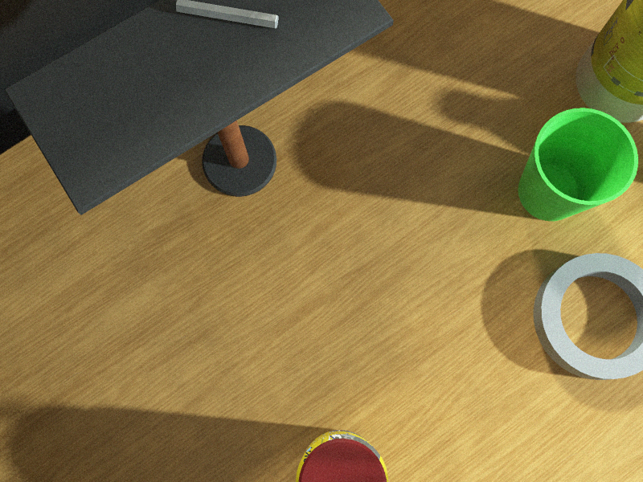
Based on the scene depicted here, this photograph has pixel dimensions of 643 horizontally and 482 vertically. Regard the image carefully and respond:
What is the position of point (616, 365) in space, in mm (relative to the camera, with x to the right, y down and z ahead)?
(249, 105, 571)

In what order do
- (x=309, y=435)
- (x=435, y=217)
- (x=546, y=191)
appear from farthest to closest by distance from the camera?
(x=435, y=217)
(x=309, y=435)
(x=546, y=191)

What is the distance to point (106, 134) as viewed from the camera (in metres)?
0.432

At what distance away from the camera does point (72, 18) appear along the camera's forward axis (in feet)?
2.080

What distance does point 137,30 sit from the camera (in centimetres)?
44.9

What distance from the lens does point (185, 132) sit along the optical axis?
1.416ft

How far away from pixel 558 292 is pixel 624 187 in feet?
0.350

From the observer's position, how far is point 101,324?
0.608 m

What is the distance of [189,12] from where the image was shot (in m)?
0.446

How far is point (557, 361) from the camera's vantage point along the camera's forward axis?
58.9 centimetres

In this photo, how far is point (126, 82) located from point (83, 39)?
0.884 ft

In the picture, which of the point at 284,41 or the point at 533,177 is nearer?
the point at 284,41

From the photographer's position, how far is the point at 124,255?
62.3cm

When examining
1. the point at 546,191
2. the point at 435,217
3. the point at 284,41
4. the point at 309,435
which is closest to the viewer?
the point at 284,41

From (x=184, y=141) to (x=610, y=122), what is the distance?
1.132 ft

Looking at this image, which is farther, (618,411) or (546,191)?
(618,411)

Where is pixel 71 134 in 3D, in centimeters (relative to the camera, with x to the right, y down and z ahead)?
(-15.9, -6.8, 43.2)

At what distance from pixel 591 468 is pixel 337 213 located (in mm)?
311

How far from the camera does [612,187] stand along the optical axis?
562mm

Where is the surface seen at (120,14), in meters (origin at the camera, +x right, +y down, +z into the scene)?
(-0.199, -0.224, 0.672)

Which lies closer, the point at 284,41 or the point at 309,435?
the point at 284,41

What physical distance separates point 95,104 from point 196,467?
317 mm

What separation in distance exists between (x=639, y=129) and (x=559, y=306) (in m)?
0.200
